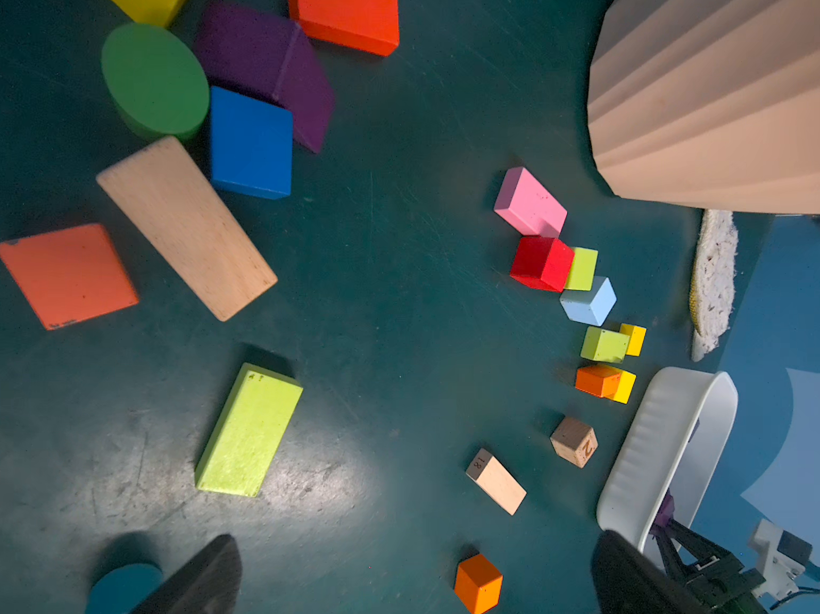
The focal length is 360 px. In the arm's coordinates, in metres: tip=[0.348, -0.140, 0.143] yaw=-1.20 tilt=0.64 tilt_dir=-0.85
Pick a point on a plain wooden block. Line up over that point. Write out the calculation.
Plain wooden block: pixel (158, 186)
Spot straight below the gripper: (289, 392)
Error right in the image ≈ -0.042 m
Error up in the image ≈ 0.089 m
Image right, in the arm's axes = (cos(yaw), sin(yaw)) = (cos(-1.20), sin(-1.20)) = (0.362, -0.932)
Image up, in the arm's axes = (-sin(yaw), cos(yaw)) = (0.932, 0.362)
Move = error right × image right + error up × image up = -0.042 × (0.362, -0.932) + 0.089 × (0.932, 0.362) = (0.068, 0.071) m
Goal = tip + move = (0.348, -0.140) + (0.068, 0.071) = (0.416, -0.069) m
Length of the move = √(0.068² + 0.071²) = 0.098 m
Already lined up (within 0.02 m)? 0.098 ≥ 0.02, so no
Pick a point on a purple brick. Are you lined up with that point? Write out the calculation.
Purple brick: pixel (254, 49)
Spot straight below the gripper: (289, 392)
Error right in the image ≈ -0.003 m
Error up in the image ≈ 0.141 m
Image right, in the arm's axes = (cos(yaw), sin(yaw)) = (cos(-1.20), sin(-1.20)) = (0.362, -0.932)
Image up, in the arm's axes = (-sin(yaw), cos(yaw)) = (0.932, 0.362)
Move = error right × image right + error up × image up = -0.003 × (0.362, -0.932) + 0.141 × (0.932, 0.362) = (0.130, 0.054) m
Goal = tip + move = (0.348, -0.140) + (0.130, 0.054) = (0.478, -0.086) m
Length of the move = √(0.130² + 0.054²) = 0.141 m
Lined up (within 0.02 m)? 0.141 ≥ 0.02, so no
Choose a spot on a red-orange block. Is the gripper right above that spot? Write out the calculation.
Red-orange block: pixel (66, 266)
Spot straight below the gripper: (289, 392)
Error right in the image ≈ -0.074 m
Error up in the image ≈ 0.064 m
Image right, in the arm's axes = (cos(yaw), sin(yaw)) = (cos(-1.20), sin(-1.20)) = (0.362, -0.932)
Image up, in the arm's axes = (-sin(yaw), cos(yaw)) = (0.932, 0.362)
Move = error right × image right + error up × image up = -0.074 × (0.362, -0.932) + 0.064 × (0.932, 0.362) = (0.033, 0.092) m
Goal = tip + move = (0.348, -0.140) + (0.033, 0.092) = (0.381, -0.048) m
Length of the move = √(0.033² + 0.092²) = 0.098 m
Lined up (within 0.02 m)? 0.098 ≥ 0.02, so no
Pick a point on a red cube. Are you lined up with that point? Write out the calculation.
Red cube: pixel (541, 266)
Spot straight below the gripper: (289, 392)
Error right in the image ≈ 0.174 m
Error up in the image ≈ 0.054 m
Image right, in the arm's axes = (cos(yaw), sin(yaw)) = (cos(-1.20), sin(-1.20)) = (0.362, -0.932)
Image up, in the arm's axes = (-sin(yaw), cos(yaw)) = (0.932, 0.362)
Move = error right × image right + error up × image up = 0.174 × (0.362, -0.932) + 0.054 × (0.932, 0.362) = (0.113, -0.143) m
Goal = tip + move = (0.348, -0.140) + (0.113, -0.143) = (0.461, -0.283) m
Length of the move = √(0.113² + (-0.143)²) = 0.182 m
Lined up (within 0.02 m)? 0.182 ≥ 0.02, so no
